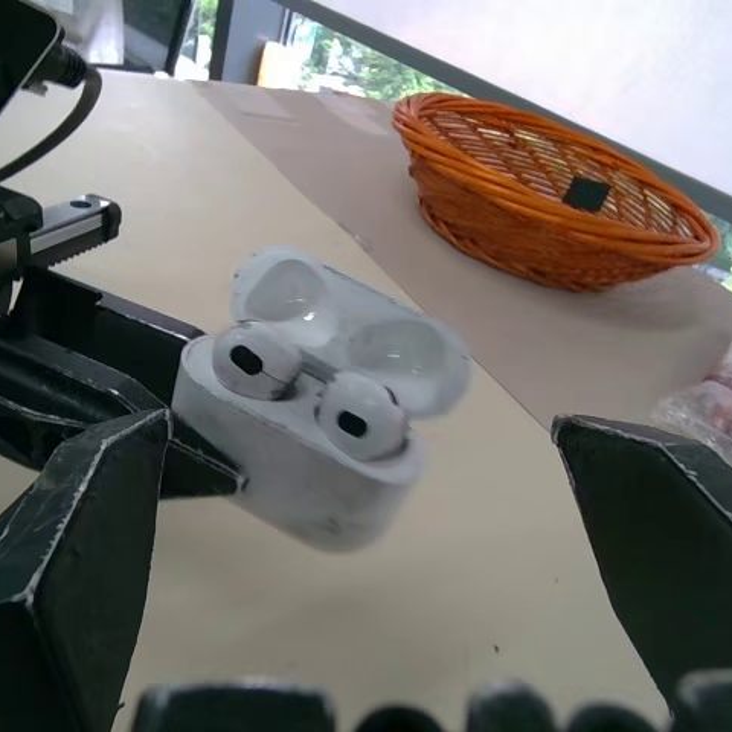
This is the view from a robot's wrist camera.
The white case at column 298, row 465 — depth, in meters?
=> Estimated at 0.113 meters.
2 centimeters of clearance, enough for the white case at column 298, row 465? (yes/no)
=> No.
